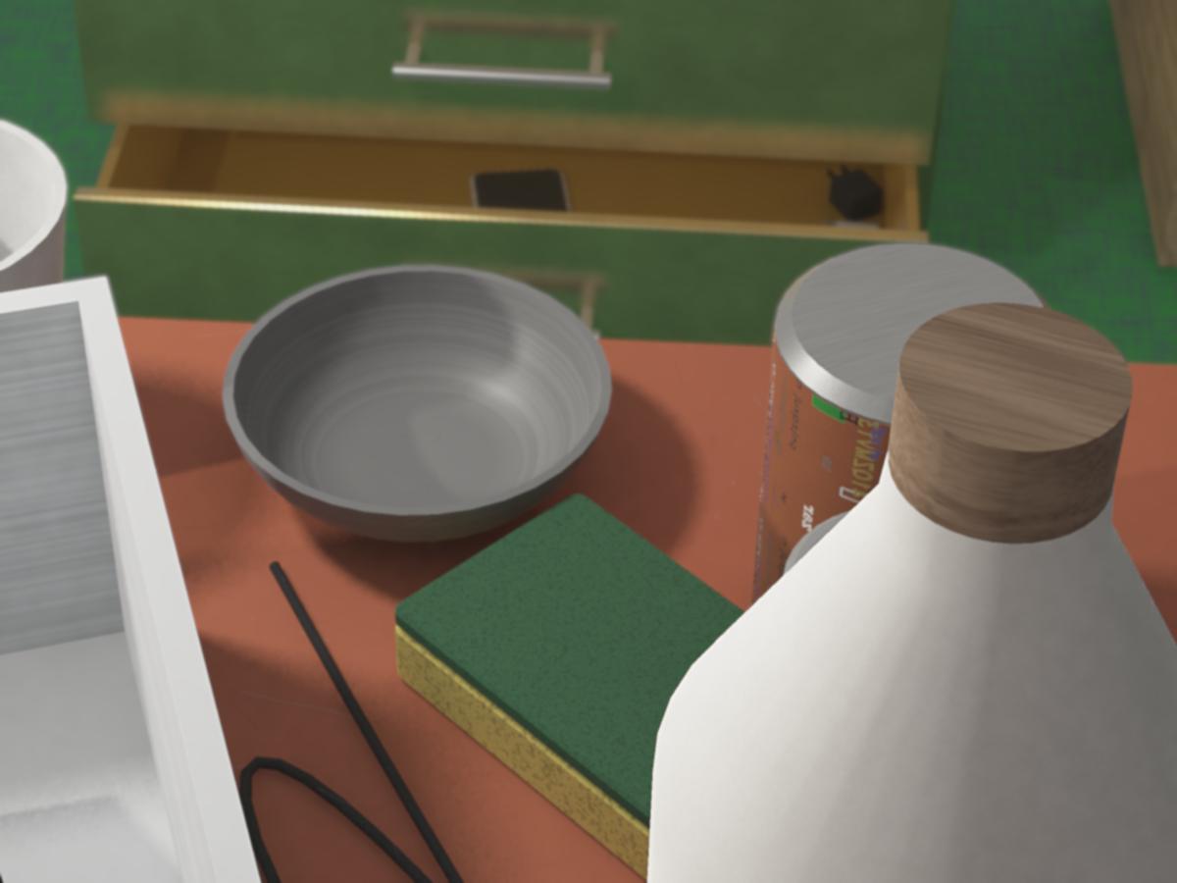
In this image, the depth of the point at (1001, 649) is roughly 344mm.
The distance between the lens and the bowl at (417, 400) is 805mm.
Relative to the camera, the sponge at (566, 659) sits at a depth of 692mm.
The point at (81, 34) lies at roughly 1749mm from the camera.
